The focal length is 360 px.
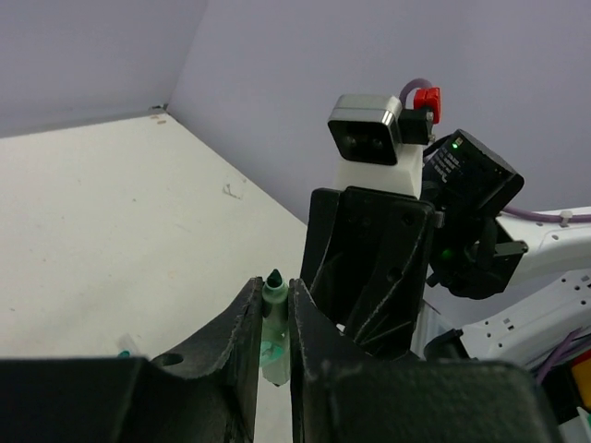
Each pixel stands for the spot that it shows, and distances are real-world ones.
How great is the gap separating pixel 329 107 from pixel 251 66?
19.8 cm

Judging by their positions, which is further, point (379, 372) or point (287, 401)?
point (287, 401)

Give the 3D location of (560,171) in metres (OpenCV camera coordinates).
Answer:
(0.470, -0.096, 0.645)

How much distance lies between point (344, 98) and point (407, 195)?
2.86 inches

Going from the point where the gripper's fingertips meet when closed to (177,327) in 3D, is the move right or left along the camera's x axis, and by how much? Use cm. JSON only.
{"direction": "left", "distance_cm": 15.2}

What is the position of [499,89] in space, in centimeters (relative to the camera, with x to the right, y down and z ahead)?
(35.3, -24.1, 63.6)

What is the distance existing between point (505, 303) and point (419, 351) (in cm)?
23.9

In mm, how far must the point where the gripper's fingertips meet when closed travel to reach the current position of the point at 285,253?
554

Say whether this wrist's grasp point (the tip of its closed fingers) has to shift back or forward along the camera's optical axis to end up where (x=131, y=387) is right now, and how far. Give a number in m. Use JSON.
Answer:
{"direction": "back", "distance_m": 0.115}

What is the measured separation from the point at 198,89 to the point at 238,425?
89.4 centimetres

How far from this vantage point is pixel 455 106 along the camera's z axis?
672 millimetres

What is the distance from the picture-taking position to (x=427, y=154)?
0.290 meters

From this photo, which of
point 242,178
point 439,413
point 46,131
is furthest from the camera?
point 242,178

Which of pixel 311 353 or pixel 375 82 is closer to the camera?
pixel 311 353

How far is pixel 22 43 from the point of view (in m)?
0.508

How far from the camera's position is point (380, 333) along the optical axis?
20.8 cm

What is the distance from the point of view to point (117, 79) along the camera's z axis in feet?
2.302

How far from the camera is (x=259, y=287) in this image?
0.431 ft

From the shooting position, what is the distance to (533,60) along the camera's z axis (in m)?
0.602

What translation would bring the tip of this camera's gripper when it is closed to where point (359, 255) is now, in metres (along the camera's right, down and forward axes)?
(0.045, -0.005, 0.081)

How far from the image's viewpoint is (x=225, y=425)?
62 millimetres

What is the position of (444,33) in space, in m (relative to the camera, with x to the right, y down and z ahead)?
(0.256, -0.341, 0.637)

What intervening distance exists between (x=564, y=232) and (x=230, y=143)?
0.714 m

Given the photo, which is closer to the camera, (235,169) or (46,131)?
(46,131)

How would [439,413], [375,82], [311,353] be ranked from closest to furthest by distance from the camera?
[439,413] < [311,353] < [375,82]

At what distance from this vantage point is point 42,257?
0.433m

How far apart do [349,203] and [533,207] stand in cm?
61.1
